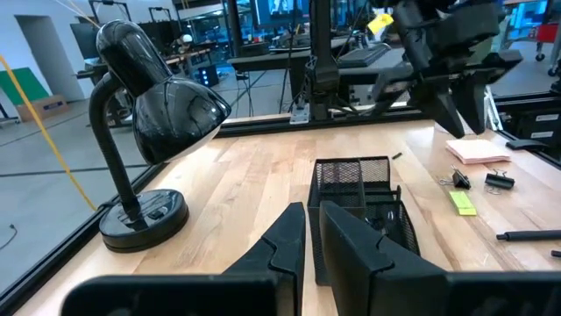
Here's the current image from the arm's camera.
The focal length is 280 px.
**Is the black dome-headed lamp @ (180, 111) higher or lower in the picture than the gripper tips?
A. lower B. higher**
B

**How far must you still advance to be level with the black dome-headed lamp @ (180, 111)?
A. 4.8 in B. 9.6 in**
B

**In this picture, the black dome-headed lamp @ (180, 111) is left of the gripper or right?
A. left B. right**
A

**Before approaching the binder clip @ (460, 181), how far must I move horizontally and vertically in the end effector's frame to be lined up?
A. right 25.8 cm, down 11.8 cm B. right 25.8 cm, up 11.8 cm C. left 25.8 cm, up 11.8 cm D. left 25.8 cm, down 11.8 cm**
A

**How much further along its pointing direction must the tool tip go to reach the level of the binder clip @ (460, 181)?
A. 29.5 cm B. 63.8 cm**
A

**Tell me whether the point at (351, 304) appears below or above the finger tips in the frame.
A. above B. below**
B

